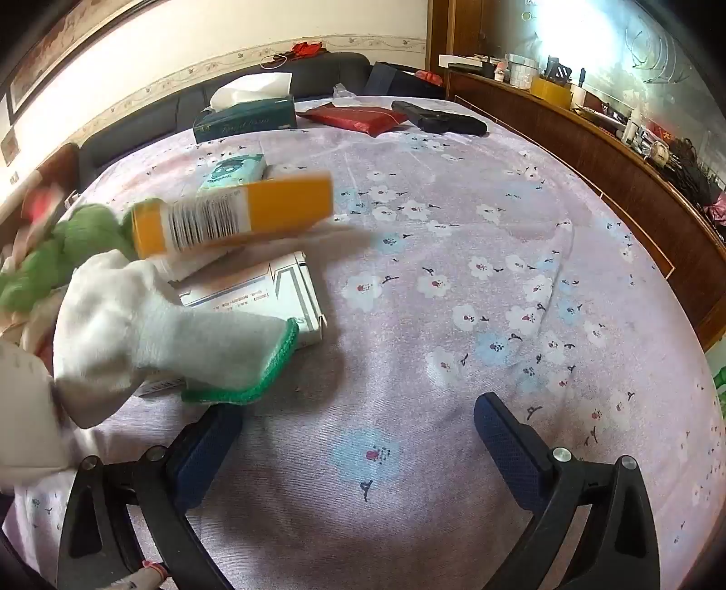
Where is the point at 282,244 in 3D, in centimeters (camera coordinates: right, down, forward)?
(-4.9, -4.6, 17.4)

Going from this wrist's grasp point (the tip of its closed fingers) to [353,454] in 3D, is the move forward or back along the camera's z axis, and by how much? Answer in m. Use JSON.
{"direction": "back", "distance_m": 0.028}

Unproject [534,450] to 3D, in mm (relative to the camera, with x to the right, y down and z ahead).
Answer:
(53, 41, 65)

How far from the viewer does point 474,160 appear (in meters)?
0.27

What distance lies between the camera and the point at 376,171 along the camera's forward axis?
0.24m

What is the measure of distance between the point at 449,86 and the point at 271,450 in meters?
1.27

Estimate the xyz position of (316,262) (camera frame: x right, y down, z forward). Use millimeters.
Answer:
(-24, -31, 164)

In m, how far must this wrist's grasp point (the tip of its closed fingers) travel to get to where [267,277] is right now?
0.07

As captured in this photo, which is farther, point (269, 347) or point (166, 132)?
point (166, 132)

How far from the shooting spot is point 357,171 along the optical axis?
0.24m

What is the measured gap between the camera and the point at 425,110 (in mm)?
351

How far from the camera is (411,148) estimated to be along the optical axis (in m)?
0.28

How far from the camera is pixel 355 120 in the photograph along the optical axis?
1.027 feet

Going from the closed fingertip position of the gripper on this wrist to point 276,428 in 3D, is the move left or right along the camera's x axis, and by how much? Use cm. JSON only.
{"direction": "left", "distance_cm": 3.5}

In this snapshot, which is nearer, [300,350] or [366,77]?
[300,350]

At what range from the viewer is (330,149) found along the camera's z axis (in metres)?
0.27

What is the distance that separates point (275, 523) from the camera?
82 millimetres

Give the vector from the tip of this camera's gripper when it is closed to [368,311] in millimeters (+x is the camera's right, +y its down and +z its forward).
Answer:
(4, -38, 13)

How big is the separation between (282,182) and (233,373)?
95 millimetres

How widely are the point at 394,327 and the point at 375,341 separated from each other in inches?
0.49

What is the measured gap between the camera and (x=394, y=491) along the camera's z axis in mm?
91

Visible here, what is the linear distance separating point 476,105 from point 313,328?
986mm

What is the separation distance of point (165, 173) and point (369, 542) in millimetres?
437

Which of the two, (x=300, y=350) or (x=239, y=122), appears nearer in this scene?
(x=300, y=350)

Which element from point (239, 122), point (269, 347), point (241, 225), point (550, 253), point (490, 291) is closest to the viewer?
point (269, 347)

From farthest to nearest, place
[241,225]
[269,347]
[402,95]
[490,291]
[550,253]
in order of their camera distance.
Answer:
[402,95] → [550,253] → [490,291] → [241,225] → [269,347]

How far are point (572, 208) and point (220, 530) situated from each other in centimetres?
37.6
